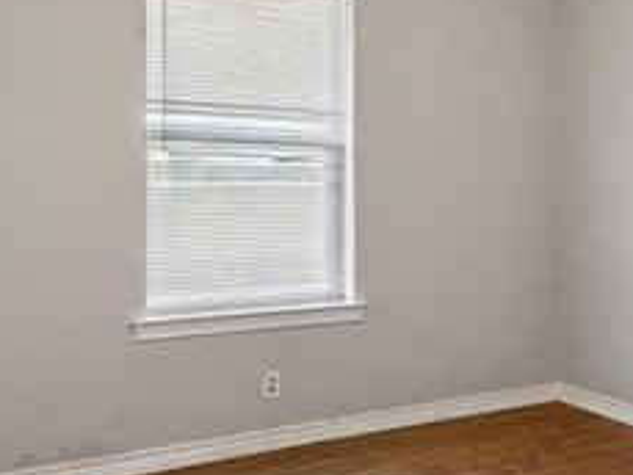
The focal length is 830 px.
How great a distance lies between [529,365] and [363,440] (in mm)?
1051

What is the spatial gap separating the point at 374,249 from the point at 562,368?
1.29 meters

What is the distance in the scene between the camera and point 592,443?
3610 mm

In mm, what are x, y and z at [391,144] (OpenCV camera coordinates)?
(370, -444, 3981)

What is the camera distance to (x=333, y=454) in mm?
3679

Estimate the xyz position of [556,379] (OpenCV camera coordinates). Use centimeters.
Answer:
(131, 78, 439)

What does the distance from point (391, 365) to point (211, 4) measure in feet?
5.98

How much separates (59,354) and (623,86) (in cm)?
273

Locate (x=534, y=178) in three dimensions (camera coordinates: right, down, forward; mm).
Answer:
(1166, -316, 4299)

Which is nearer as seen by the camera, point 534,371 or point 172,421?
point 172,421

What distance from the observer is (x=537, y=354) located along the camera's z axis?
14.3 feet

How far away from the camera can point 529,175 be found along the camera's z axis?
4286 mm

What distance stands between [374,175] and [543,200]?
3.29 ft

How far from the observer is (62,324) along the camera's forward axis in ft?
11.4

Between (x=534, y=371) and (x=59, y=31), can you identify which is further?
(x=534, y=371)

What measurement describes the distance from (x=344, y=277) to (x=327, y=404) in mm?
582

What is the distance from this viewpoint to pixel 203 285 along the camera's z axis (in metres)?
3.75

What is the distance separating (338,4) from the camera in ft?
12.8

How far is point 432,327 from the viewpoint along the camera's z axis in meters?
4.10

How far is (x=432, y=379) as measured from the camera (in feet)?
13.5
